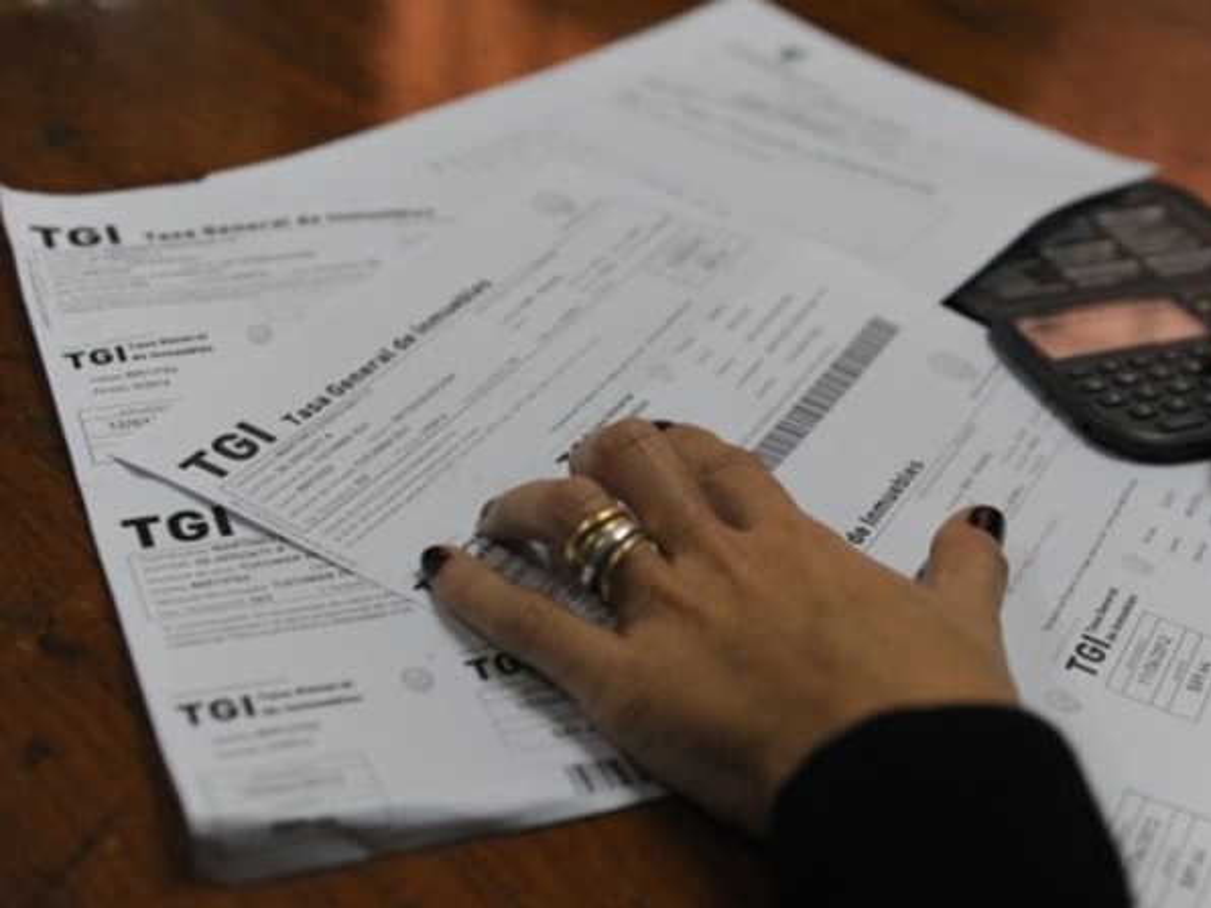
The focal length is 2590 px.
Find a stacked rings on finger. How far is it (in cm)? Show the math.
Location: (602, 547)
Endpoints: (580, 579), (626, 510)
Size in pixels = √((626 - 580)² + (579 - 510)²) = 83 px
Actual size ≈ 1.8 cm
Depth = focal length × actual size / size in pixels = 2590 × 1.8 / 83 = 56.2 cm
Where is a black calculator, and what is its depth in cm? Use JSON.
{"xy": [1136, 319], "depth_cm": 69.7}
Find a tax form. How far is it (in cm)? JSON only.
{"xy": [870, 456], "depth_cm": 63.4}
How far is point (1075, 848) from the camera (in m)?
0.509
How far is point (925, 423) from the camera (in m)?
0.649
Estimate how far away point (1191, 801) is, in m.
0.561
